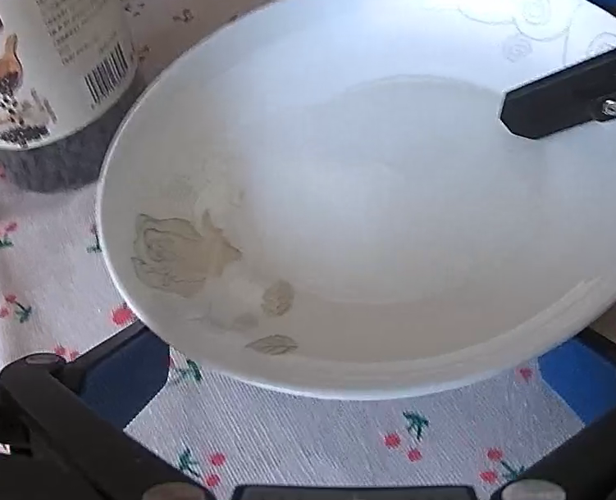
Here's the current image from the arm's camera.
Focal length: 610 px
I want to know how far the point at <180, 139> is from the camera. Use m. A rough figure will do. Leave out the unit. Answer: 0.19
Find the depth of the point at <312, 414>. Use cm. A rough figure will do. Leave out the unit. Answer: 15
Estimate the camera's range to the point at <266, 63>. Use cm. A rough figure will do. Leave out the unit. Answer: 20
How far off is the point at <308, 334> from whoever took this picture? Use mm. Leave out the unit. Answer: 150
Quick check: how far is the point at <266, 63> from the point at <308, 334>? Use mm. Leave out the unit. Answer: 100
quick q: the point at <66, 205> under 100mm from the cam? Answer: No.
